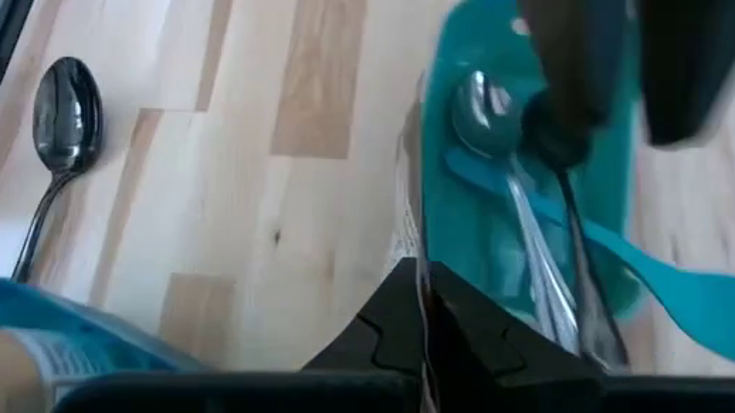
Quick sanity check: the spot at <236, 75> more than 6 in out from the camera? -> Yep.
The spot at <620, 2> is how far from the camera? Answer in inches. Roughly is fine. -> The estimated depth of the spot at <620, 2> from the camera is 3 in.
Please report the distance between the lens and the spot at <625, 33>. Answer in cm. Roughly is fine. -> Seen from the camera, the spot at <625, 33> lies at a depth of 8 cm.
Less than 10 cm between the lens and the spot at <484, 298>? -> Yep.
